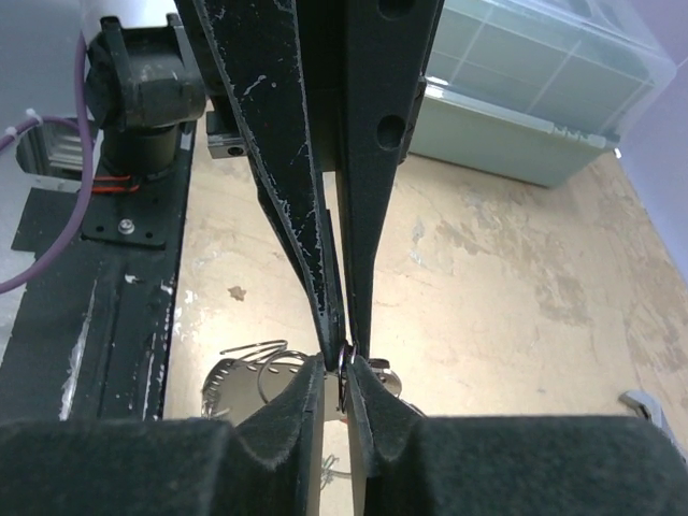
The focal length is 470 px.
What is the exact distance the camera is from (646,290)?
646 mm

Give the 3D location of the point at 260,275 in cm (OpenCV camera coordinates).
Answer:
(-8.0, 1.7, 44.6)

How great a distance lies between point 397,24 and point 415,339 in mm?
389

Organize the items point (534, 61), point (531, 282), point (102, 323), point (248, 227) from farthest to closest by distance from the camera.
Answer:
point (531, 282), point (534, 61), point (248, 227), point (102, 323)

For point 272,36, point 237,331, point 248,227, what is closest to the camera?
point 272,36

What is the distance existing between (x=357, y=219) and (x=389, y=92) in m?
0.036

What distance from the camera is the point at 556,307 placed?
1.842 feet

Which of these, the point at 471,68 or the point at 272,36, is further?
the point at 471,68

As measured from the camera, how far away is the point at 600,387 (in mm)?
516

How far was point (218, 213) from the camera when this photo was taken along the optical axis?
0.469 meters

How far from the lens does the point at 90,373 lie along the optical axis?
34.4 centimetres

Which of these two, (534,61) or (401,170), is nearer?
(534,61)

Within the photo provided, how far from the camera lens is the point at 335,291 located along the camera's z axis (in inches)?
5.71

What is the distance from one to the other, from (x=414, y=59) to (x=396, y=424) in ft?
0.273

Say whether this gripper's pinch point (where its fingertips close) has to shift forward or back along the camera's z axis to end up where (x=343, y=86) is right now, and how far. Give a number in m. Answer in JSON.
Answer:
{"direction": "back", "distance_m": 0.028}

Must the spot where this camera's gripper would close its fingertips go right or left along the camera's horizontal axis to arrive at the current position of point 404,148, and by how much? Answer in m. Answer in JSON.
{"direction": "right", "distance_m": 0.023}

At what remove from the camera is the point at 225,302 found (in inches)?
16.47

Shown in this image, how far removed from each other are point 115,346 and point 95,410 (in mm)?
50

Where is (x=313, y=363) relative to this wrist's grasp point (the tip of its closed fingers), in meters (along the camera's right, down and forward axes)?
(-0.006, 0.001, -0.021)

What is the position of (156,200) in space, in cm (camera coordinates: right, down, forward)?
(-17.8, -5.4, 44.1)

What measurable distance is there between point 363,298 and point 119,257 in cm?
32.6

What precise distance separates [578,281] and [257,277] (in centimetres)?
41.9

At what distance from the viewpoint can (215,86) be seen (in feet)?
0.446

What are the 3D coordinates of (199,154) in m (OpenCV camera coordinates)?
(-0.156, -0.111, 0.502)

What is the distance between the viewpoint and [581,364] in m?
0.525

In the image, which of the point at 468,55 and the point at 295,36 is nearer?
the point at 295,36

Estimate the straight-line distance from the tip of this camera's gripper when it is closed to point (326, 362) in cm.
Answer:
0.7
